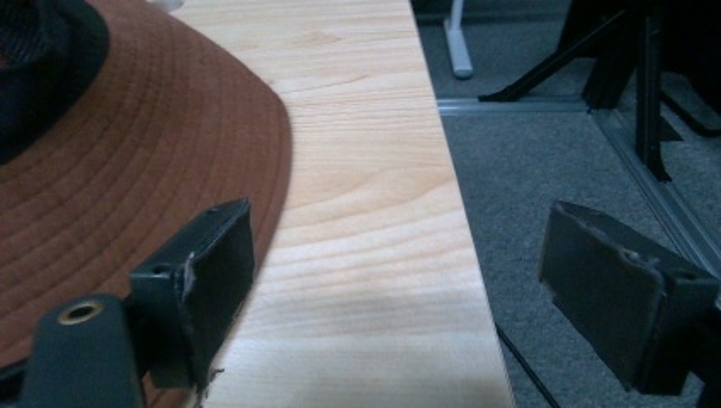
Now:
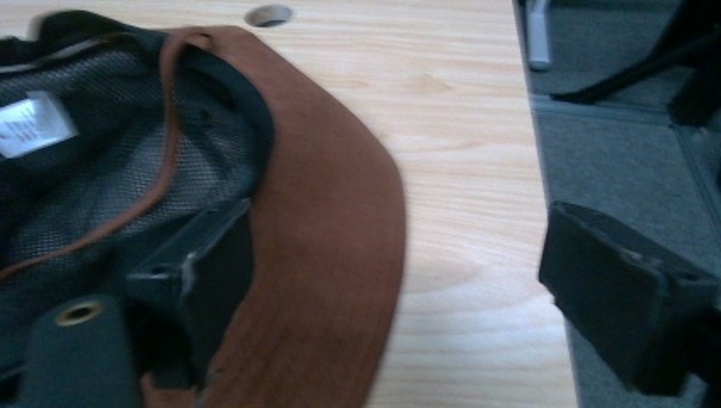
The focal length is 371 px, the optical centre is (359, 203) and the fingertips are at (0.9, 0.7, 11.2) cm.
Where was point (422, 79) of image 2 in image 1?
[312, 35]
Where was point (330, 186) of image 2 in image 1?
[199, 113]
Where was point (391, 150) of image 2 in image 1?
[280, 92]
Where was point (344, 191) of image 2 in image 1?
[216, 118]
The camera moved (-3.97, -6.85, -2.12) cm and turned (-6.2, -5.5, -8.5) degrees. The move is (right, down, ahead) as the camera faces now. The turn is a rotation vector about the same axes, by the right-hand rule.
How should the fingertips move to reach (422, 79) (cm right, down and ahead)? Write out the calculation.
Match in image 1: (312, 35)
Lens distortion: small
Without the rotation = (312, 35) rotated by (6.2, 5.5, 8.5) degrees = (376, -18)
Shift in y = -18 - 79 = -97 px
Pixels from centre = -18 - 203 = -221 px
Depth = (focal length * move down - pixels from centre * move ahead) / shift = (371 * (-6.85) - (-221) * (-2.12)) / (-97) = (-2541.35 - 468.52) / (-97) = -3009.87 / (-97) = 31.0 cm
Right of the camera = (x - centre x) * depth / focal length = (422 - 359) * 31.0 / 371 = 5.3 cm
Down from the camera = (y - centre y) * depth / focal length = (79 - 203) * 31.0 / 371 = -10.4 cm
Offset = (right, down, depth) - fingertips = (5.3, -10.4, 31.0) - (0.9, 0.7, 11.2) = (4.4, -11.1, 19.8) cm
Is that point where the fingertips would close? no
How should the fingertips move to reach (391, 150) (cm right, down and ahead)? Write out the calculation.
Match in image 1: (280, 92)
Lens distortion: small
Without the rotation = (280, 92) rotated by (6.2, 5.5, 8.5) degrees = (335, 40)
Shift in y = 40 - 150 = -110 px
Pixels from centre = 40 - 203 = -163 px
Depth = (focal length * move down - pixels from centre * move ahead) / shift = (371 * (-6.85) - (-163) * (-2.12)) / (-110) = (-2541.35 - 345.56) / (-110) = -2886.91 / (-110) = 26.2 cm
Right of the camera = (x - centre x) * depth / focal length = (391 - 359) * 26.2 / 371 = 2.3 cm
Down from the camera = (y - centre y) * depth / focal length = (150 - 203) * 26.2 / 371 = -3.7 cm
Offset = (right, down, depth) - fingertips = (2.3, -3.7, 26.2) - (0.9, 0.7, 11.2) = (1.4, -4.4, 15.0) cm
Is that point where the fingertips would close? no
